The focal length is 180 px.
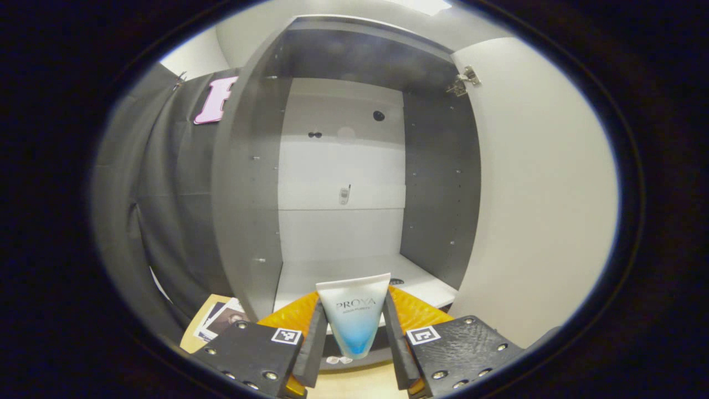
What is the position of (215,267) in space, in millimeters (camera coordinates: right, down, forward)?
(-525, 284, 478)

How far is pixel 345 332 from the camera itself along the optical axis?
0.350 ft

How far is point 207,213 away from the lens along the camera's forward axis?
0.474 m

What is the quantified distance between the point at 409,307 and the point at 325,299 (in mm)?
59

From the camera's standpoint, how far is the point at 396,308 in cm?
9.7

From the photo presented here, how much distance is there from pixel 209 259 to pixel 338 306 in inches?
26.28

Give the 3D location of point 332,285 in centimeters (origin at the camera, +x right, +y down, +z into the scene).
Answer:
(-1.5, 6.7, 11.2)

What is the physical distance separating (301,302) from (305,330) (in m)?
0.033

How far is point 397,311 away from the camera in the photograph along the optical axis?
0.093 metres

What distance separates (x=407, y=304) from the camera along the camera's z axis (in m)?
0.098

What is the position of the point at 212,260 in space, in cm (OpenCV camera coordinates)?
(-53.2, 25.3, 47.7)

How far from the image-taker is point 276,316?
0.283 feet

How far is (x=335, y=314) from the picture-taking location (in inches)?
4.22

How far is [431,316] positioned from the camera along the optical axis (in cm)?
7.9

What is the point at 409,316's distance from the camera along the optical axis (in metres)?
0.084

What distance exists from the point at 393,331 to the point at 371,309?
44mm

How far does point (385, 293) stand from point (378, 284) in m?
0.013
